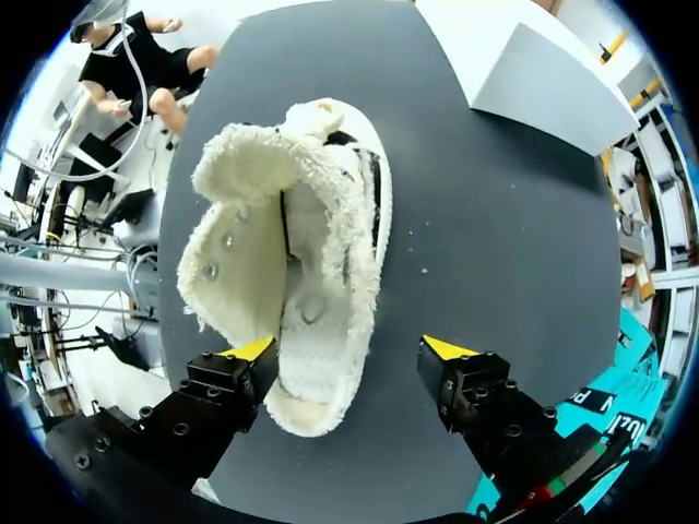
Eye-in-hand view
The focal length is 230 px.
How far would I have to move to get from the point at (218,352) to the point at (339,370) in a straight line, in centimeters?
11.9 cm
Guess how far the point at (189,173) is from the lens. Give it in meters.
0.207 m
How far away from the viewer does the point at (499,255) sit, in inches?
7.3 in
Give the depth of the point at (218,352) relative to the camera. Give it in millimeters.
185 mm
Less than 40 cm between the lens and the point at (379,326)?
yes
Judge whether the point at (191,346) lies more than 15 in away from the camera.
no
